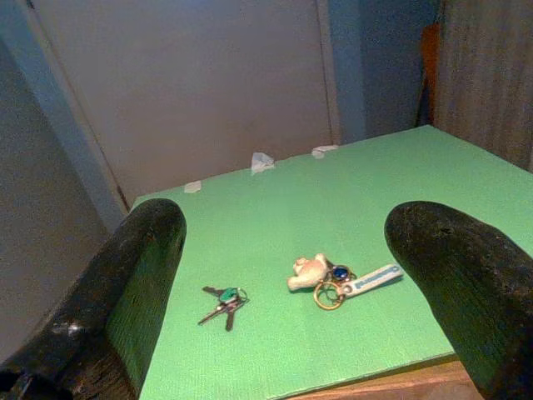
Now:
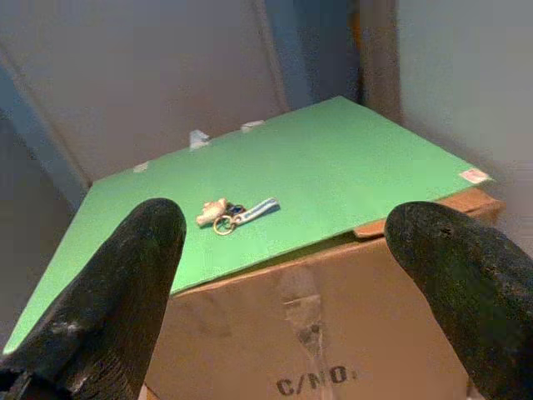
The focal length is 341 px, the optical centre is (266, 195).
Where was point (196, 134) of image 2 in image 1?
[259, 156]
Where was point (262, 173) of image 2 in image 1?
[359, 219]
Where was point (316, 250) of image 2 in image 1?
hidden
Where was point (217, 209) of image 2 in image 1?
[318, 272]
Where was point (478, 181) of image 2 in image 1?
out of view
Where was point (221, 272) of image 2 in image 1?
[337, 374]
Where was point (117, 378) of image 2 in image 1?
on the gripper
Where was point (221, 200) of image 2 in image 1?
[320, 257]
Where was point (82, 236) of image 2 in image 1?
hidden
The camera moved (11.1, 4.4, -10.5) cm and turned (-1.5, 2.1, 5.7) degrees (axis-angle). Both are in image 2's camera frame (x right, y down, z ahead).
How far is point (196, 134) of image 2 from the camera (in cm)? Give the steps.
Same point in image 1: (259, 156)
Lens distortion: small
Without the rotation = (259, 156) rotated by (1.5, -2.1, -5.7) degrees = (242, 148)
Parallax in x = 242 − 196 = 46 px
Pixels from centre = 242 − 266 = -24 px
Depth = (focal length × move right − pixels from centre × move ahead) / parallax = (341 × 11.1 − (-24) × (-10.5)) / 46 = (3785.1 − 252) / 46 = 3533.1 / 46 = 76.8 cm
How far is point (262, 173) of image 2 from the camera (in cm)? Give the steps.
Same point in image 1: (359, 219)
Lens distortion: small
Without the rotation = (359, 219) rotated by (1.5, -2.1, -5.7) degrees = (347, 201)
Parallax in x = 347 − 262 = 85 px
Pixels from centre = 347 − 266 = 81 px
Depth = (focal length × move right − pixels from centre × move ahead) / parallax = (341 × 11.1 − 81 × (-10.5)) / 85 = (3785.1 − (-850.5)) / 85 = 4635.6 / 85 = 54.5 cm
